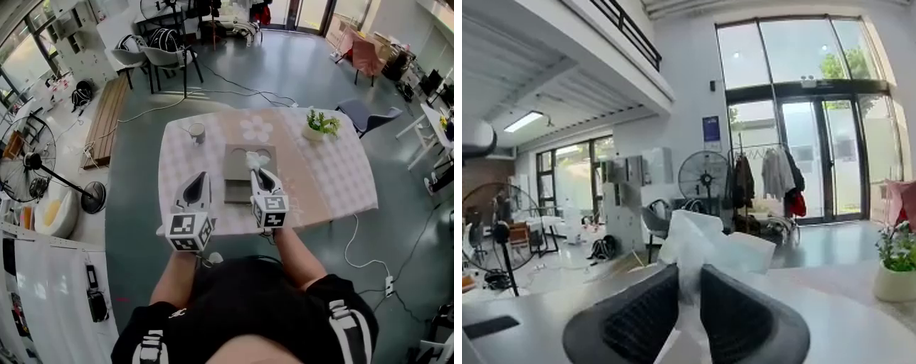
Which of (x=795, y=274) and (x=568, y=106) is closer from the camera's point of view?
(x=795, y=274)

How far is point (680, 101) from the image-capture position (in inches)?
138.76

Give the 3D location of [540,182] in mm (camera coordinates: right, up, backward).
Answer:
(-4829, -23, -5174)

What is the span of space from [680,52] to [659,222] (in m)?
3.53

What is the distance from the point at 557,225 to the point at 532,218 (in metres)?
0.85

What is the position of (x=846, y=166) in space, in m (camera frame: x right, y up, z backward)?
(3.029, 0.295, -2.959)

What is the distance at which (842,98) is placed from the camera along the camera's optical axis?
289.2 centimetres

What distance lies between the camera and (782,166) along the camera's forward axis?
109.36 inches

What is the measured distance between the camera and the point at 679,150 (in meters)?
3.55

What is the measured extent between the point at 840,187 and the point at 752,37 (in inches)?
141.65

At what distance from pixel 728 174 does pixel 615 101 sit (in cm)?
254.6

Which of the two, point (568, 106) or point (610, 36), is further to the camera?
point (568, 106)

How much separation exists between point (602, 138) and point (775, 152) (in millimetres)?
3896

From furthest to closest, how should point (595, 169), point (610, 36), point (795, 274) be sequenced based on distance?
1. point (595, 169)
2. point (610, 36)
3. point (795, 274)

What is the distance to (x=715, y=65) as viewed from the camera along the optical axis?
3.32m

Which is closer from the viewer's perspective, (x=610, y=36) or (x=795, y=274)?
(x=795, y=274)

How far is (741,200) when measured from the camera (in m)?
3.03

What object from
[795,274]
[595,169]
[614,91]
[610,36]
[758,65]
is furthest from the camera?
[595,169]

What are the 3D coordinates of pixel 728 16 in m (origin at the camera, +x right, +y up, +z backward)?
(0.851, 3.667, -3.273)

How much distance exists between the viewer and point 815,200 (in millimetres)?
3154

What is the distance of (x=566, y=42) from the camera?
1.30 meters

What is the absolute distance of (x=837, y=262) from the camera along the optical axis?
5.868 feet

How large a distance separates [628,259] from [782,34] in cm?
542.4
